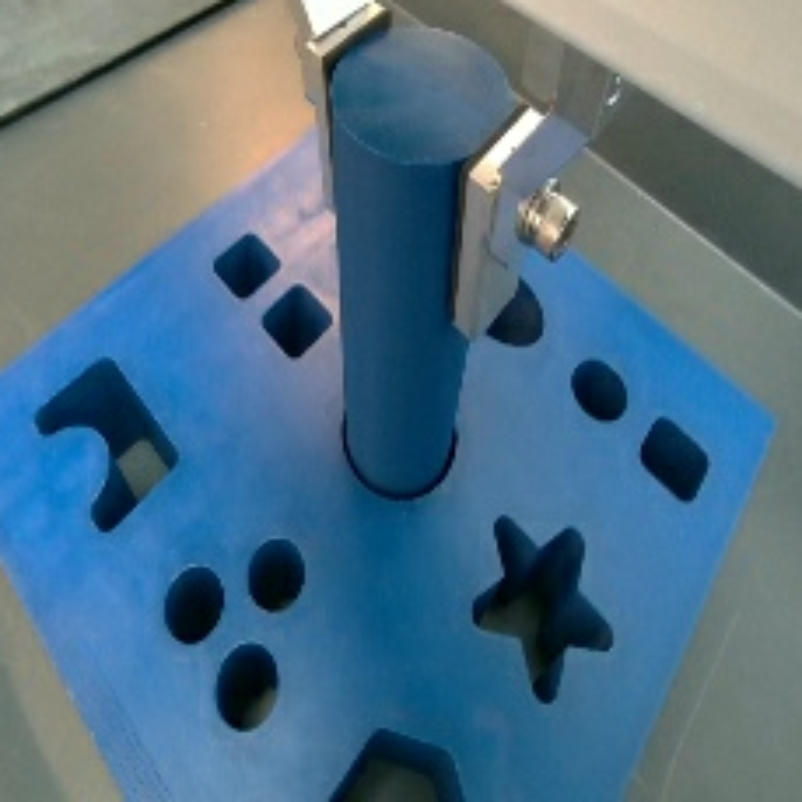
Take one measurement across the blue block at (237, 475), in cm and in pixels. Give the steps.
Physical size ≈ 25.1 cm
Edge pixels: (3, 372), (673, 667)
Size in the image = √((673 - 3)² + (667 - 372)²) = 732 px
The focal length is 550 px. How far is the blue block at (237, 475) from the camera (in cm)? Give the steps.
Distance = focal length · physical size / size in the image = 550 · 25.1 / 732 = 18.9 cm
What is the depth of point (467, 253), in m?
0.115
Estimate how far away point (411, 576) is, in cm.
18.3
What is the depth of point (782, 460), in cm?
27.1
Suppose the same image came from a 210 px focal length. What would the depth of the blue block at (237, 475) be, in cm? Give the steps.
Distance = focal length · physical size / size in the image = 210 · 25.1 / 732 = 7.2 cm
